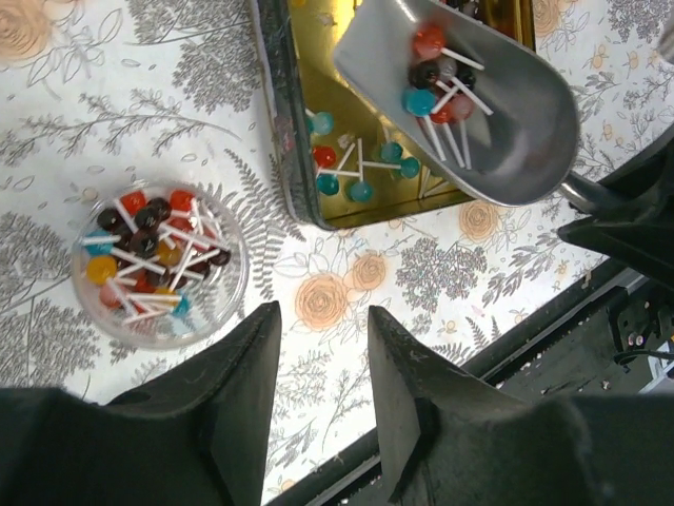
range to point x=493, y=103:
0.267 m
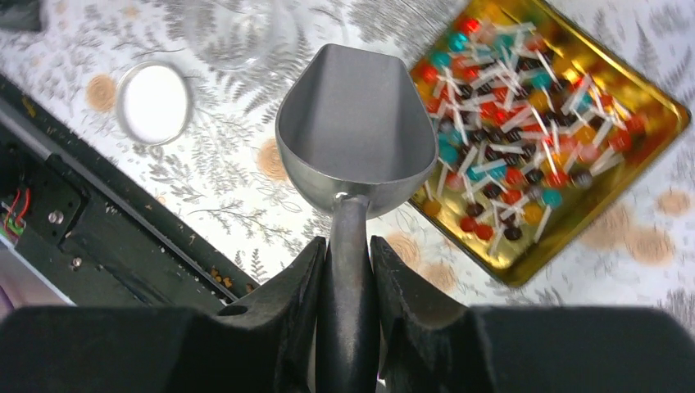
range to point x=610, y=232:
0.294 m
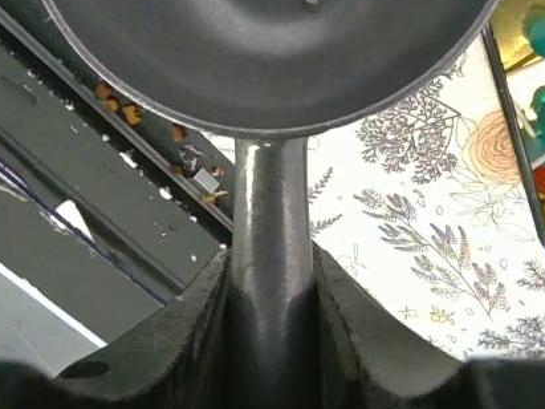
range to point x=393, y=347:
0.082 m
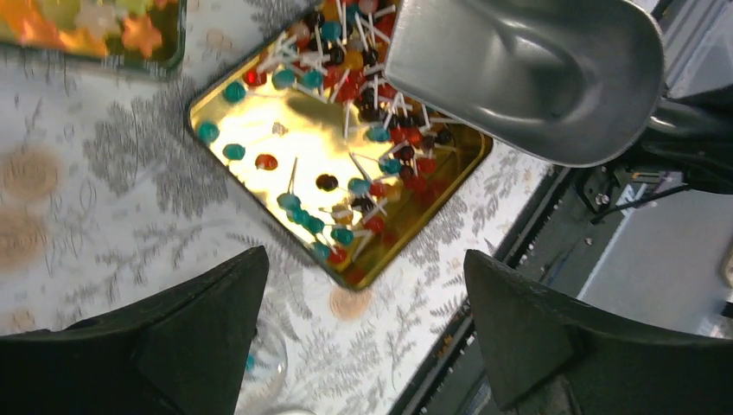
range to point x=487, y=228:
0.392 m
